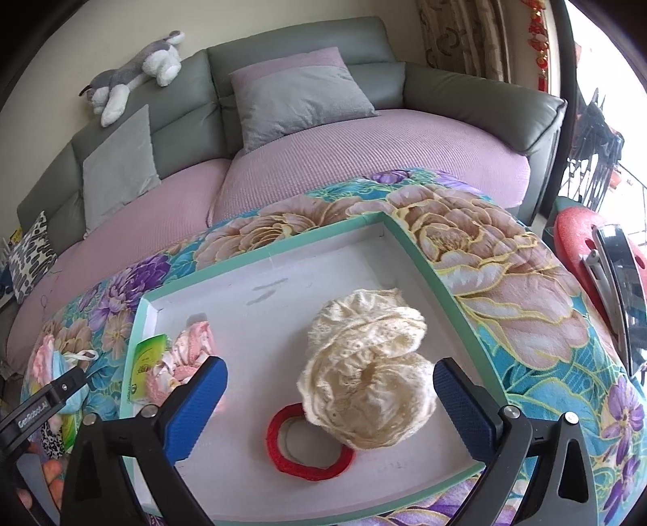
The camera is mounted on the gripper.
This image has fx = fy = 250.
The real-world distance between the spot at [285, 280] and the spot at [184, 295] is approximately 12.1 cm.
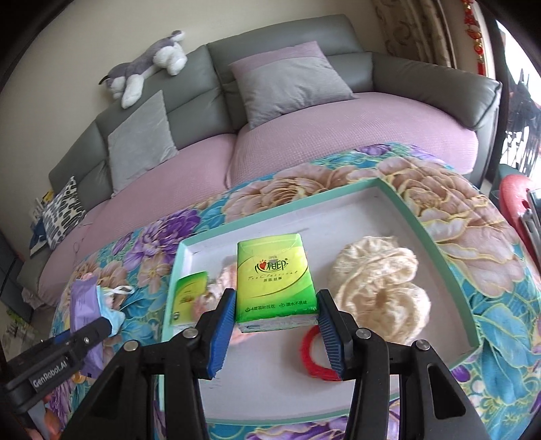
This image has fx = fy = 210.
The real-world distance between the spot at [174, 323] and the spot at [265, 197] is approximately 23.3 cm.
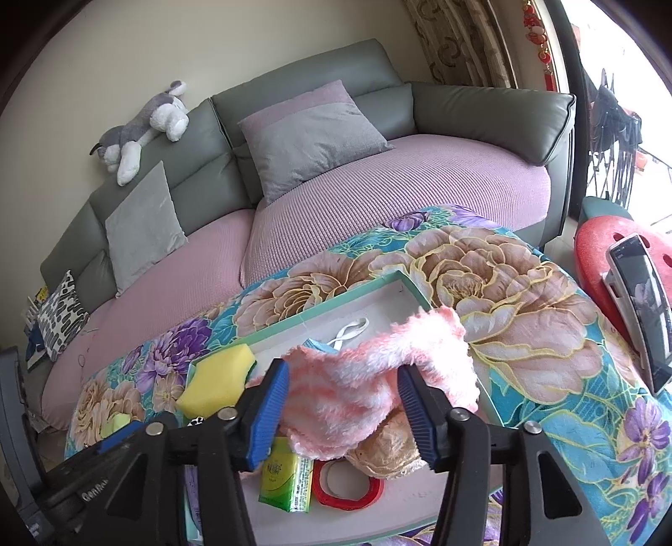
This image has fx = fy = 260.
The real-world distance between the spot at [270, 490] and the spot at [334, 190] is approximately 57.3 cm.
